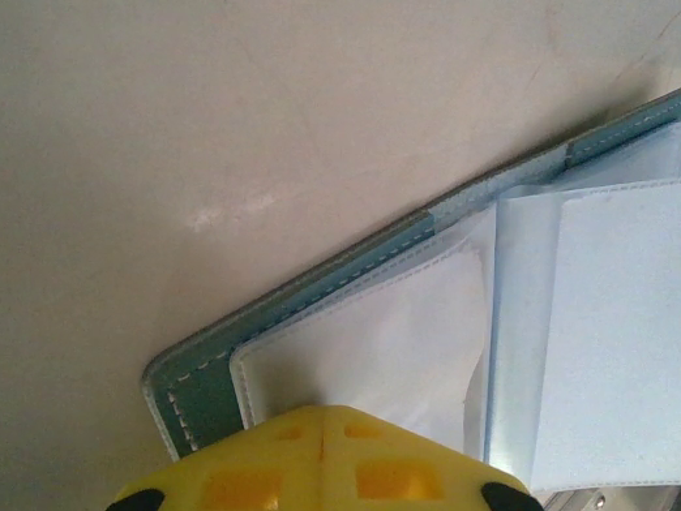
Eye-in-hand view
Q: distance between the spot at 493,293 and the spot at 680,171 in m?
0.07 m.
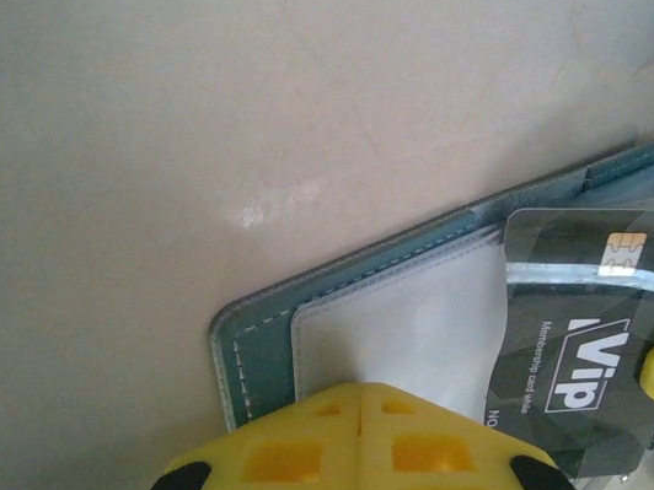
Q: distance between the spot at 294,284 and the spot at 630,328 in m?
0.09 m.
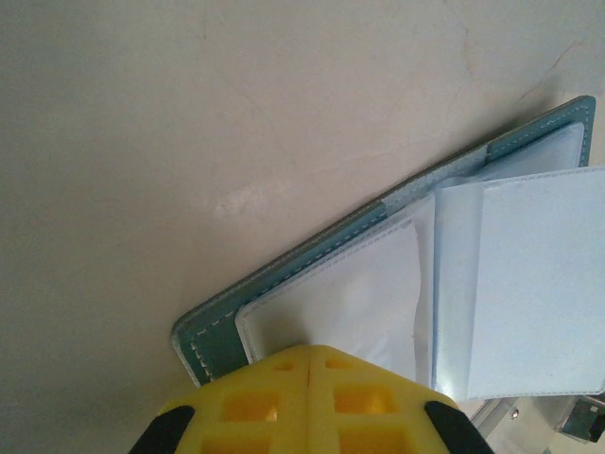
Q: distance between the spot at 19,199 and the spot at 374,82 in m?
0.07 m.
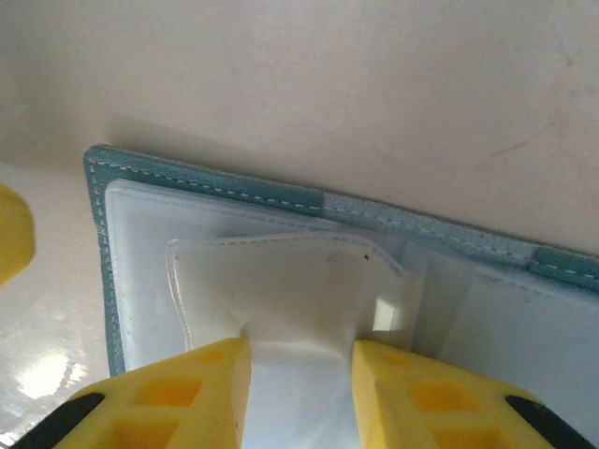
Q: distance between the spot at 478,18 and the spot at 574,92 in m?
0.02 m.
